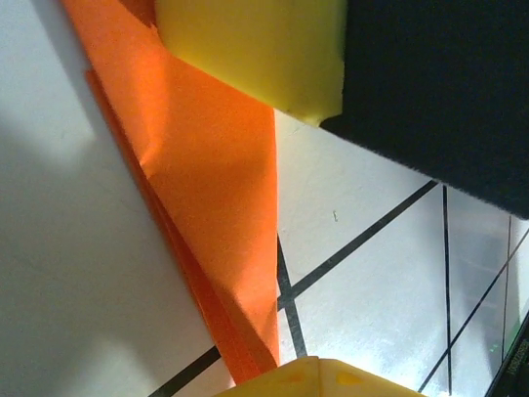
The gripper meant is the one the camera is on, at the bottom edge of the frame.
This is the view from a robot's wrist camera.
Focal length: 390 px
Depth-wise, along the approach, the orange paper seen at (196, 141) lies in front of the fingers by 0.7 cm.
Horizontally, the orange paper is offset from the gripper to the left.
The gripper-frame vertical offset from the gripper line to the orange paper comes out to 5.5 cm up.
